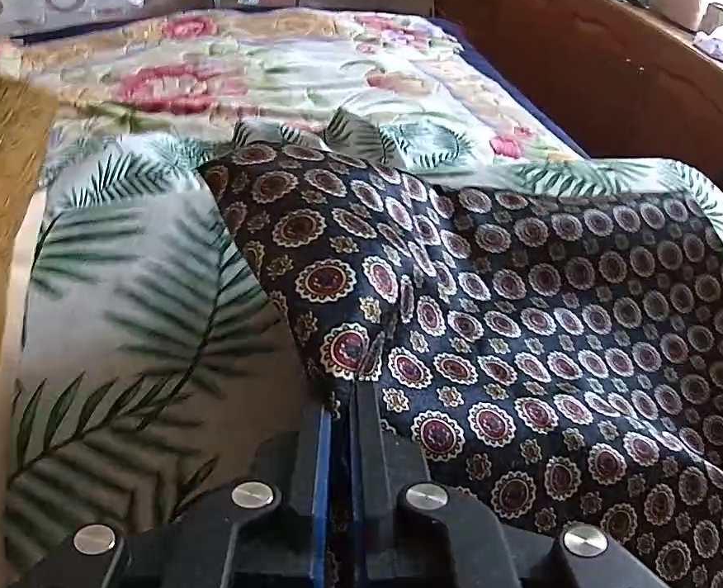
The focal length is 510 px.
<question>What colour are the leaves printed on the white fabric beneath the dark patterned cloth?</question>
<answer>The printed leaves are green.</answer>
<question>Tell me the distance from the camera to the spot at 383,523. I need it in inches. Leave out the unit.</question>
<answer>2.9</answer>
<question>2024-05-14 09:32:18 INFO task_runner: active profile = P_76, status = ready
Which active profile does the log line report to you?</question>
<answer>P_76</answer>
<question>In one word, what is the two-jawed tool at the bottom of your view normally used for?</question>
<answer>Gripping</answer>
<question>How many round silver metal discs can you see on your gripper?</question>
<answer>Four discs</answer>
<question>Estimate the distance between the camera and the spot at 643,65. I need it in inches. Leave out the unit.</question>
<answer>47.9</answer>
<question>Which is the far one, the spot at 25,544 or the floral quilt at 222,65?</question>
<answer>floral quilt at 222,65</answer>
